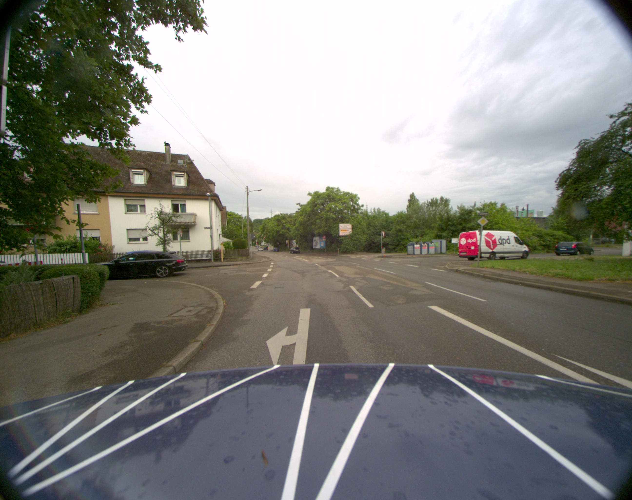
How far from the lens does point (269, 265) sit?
766 inches

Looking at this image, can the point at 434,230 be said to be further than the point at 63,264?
Yes

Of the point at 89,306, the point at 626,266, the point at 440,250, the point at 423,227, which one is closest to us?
the point at 89,306

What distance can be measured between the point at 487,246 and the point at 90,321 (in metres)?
23.4

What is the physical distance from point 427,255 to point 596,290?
807 inches

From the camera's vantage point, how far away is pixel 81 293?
16.3ft

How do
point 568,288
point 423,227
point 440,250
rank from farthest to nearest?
point 423,227
point 440,250
point 568,288

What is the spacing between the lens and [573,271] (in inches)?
373

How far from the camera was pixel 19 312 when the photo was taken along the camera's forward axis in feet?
12.5

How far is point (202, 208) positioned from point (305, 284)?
61.6 feet

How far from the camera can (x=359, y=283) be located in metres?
10.0

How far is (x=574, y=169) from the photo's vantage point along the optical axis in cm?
1160

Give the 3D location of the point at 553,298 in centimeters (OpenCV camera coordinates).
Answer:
(729, 141, 685)

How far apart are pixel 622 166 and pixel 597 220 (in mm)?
2333

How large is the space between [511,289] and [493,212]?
35985 mm

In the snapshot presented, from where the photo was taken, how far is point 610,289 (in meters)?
7.07

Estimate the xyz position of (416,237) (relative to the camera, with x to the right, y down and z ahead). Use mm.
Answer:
(16458, -2451, 36794)

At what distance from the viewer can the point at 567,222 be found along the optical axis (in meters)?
12.3

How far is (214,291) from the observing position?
28.9 feet

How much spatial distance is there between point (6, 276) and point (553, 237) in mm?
51492

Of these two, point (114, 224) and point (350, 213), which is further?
point (350, 213)

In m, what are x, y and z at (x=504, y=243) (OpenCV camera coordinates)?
(16.11, -0.75, 19.10)
